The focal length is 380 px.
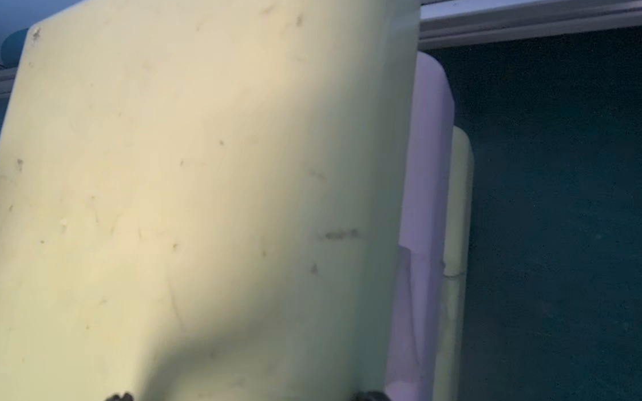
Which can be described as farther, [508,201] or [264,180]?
[508,201]

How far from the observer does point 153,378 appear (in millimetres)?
94

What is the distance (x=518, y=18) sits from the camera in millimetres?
242

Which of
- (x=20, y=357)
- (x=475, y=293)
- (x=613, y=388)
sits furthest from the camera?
(x=475, y=293)

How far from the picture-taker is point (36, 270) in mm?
126

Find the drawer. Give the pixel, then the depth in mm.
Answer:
(187,177), 103 mm

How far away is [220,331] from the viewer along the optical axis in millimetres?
89

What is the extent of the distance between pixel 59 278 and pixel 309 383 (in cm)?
9.5

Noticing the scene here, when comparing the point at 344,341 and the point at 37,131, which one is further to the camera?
the point at 37,131

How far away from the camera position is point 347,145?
9.5 cm

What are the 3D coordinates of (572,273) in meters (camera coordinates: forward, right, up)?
(0.268, 0.142, -0.041)

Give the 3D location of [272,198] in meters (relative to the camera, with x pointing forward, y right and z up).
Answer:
(0.092, -0.012, 0.001)

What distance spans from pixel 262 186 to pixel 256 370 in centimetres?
4.0

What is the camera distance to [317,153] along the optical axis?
9.4 centimetres

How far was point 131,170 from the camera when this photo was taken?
11.4 cm

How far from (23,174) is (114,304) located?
93 millimetres

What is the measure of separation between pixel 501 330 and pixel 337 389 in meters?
0.214

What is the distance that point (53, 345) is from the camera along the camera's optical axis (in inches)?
4.42
